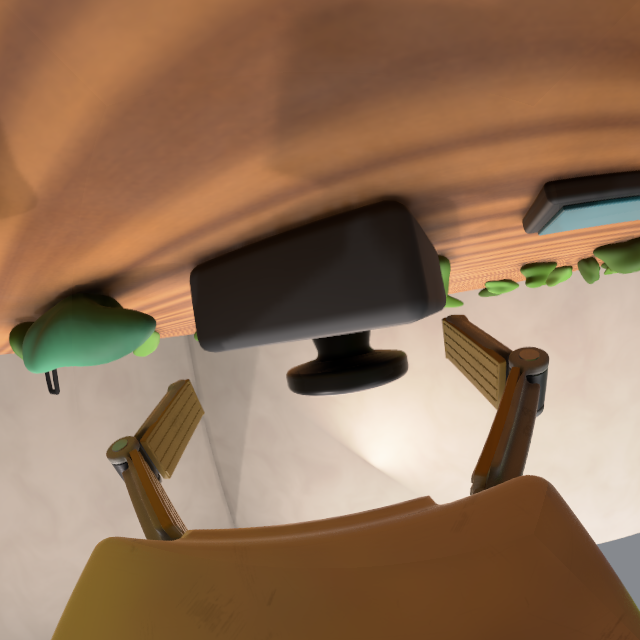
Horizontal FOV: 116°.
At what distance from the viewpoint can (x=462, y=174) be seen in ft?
0.29

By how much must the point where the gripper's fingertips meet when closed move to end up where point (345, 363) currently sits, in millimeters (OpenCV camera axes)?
(14, -7, -24)

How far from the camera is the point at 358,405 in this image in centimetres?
198.0

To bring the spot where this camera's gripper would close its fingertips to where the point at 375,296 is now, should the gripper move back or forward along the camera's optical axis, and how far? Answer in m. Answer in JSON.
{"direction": "back", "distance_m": 0.067}

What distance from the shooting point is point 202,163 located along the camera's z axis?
0.06 m

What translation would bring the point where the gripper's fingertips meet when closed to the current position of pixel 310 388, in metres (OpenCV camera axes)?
(-0.003, 0.004, -0.027)

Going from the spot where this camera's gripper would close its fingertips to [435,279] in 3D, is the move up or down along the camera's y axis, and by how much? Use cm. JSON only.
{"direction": "up", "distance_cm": 4.6}

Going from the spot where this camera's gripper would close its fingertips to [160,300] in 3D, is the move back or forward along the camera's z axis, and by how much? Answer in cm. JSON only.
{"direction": "forward", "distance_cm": 5.8}

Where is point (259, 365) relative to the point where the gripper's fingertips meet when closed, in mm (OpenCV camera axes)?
(-449, 312, 2144)

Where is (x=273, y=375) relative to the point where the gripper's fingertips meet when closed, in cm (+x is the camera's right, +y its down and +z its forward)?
(-33.7, 37.7, 209.3)

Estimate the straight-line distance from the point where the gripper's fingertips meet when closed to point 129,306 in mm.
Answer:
165

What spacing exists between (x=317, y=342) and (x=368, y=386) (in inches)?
1.49

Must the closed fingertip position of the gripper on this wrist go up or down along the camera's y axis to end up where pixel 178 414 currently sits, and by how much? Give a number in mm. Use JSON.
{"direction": "down", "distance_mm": 22}

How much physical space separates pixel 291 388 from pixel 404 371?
0.06 meters

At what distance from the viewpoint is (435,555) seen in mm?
35

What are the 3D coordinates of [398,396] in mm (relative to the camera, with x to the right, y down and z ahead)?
(481, 468, 1859)

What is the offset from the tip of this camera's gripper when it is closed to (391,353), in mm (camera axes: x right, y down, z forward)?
(38, -10, -14)

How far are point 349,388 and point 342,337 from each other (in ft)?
0.09

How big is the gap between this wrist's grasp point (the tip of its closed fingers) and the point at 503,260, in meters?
0.30

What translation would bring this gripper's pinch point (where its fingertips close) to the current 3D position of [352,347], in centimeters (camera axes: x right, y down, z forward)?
(1.8, -1.3, -1.4)
